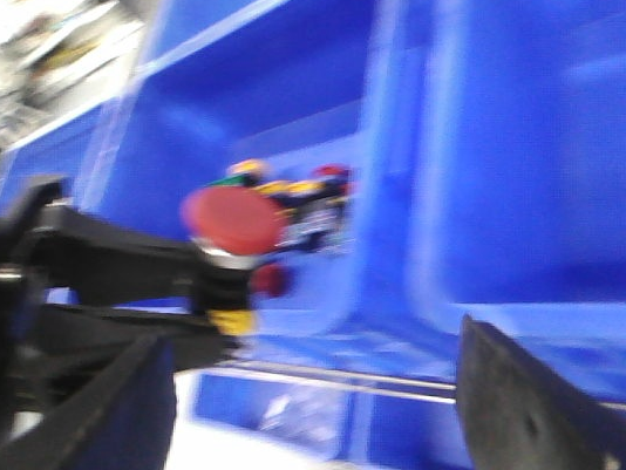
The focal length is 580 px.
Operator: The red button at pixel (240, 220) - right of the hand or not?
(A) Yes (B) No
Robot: B
